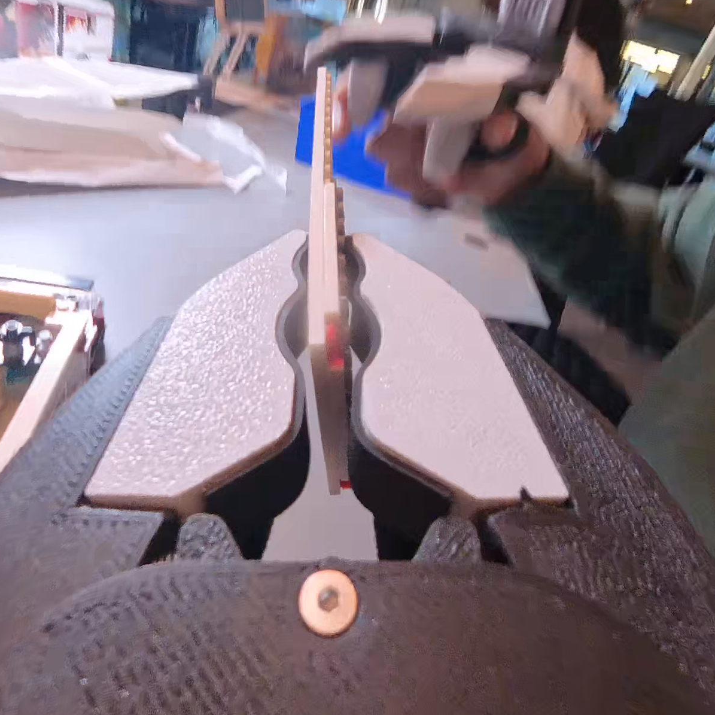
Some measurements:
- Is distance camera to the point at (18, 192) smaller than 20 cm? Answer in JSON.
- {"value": false}
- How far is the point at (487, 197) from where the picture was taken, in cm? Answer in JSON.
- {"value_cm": 30.0}
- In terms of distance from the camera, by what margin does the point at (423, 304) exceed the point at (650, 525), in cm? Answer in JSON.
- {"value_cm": 3.2}
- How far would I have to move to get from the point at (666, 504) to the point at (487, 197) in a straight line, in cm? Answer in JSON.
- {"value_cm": 26.4}
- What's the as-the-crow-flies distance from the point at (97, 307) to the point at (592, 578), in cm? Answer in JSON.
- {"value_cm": 26.7}
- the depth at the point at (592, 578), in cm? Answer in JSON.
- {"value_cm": 6.3}
